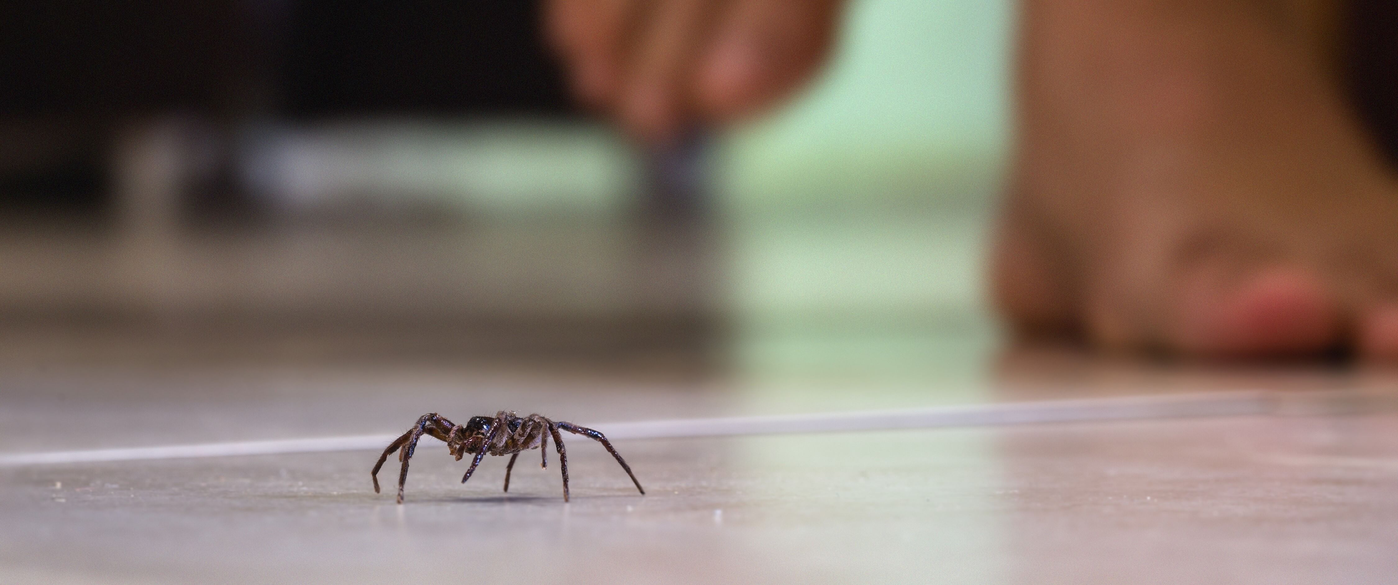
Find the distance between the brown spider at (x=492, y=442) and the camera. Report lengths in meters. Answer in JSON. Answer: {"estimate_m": 0.281}
